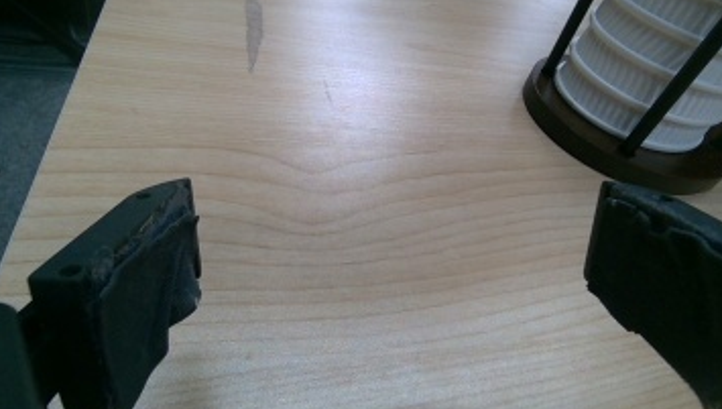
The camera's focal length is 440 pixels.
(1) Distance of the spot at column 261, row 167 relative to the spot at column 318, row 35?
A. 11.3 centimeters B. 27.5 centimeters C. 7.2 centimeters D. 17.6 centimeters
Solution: A. 11.3 centimeters
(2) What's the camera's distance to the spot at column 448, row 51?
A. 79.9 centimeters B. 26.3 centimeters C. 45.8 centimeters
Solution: B. 26.3 centimeters
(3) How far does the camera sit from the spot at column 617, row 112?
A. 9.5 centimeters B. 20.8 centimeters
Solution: B. 20.8 centimeters
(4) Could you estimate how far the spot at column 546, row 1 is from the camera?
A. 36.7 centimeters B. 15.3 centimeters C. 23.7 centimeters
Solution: A. 36.7 centimeters
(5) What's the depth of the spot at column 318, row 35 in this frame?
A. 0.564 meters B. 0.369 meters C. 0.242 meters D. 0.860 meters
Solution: C. 0.242 meters
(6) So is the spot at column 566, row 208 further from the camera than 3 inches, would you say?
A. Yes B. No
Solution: A. Yes
